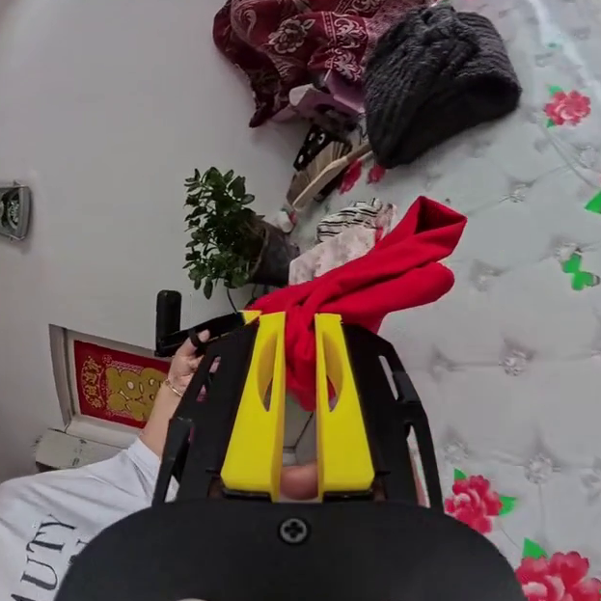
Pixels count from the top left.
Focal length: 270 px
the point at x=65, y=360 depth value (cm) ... 137.3
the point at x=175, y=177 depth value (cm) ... 105.1
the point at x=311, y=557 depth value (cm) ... 3.6
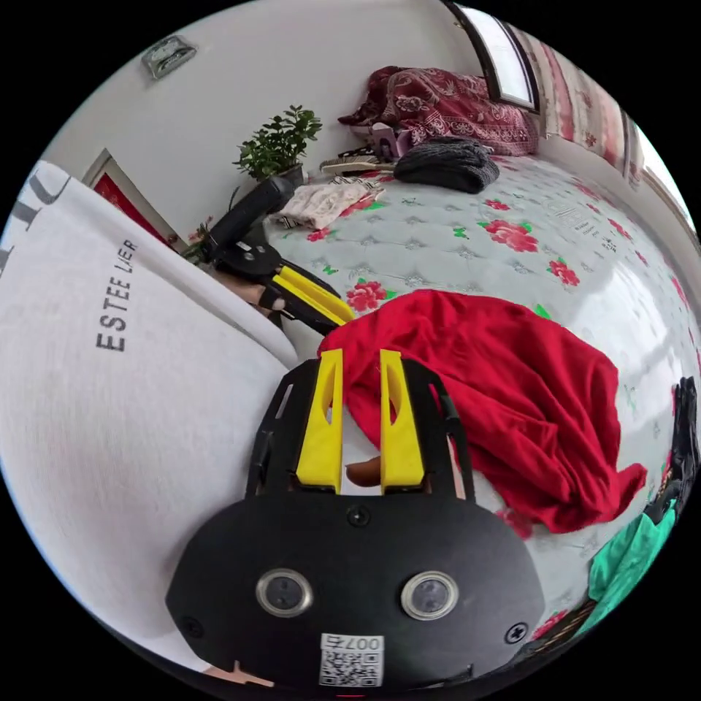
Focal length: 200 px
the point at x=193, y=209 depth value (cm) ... 75.2
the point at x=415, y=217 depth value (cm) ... 44.1
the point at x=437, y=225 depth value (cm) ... 40.3
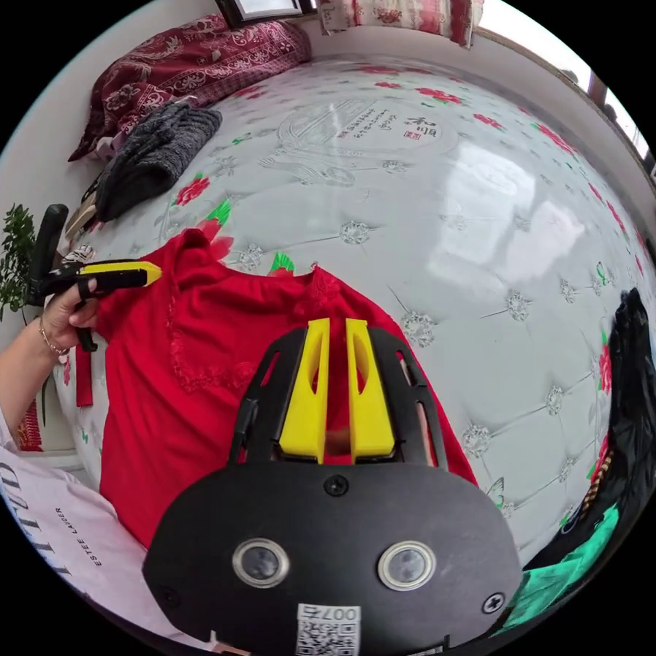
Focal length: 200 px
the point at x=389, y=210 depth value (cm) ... 19.4
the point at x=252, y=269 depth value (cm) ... 19.7
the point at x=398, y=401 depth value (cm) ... 7.1
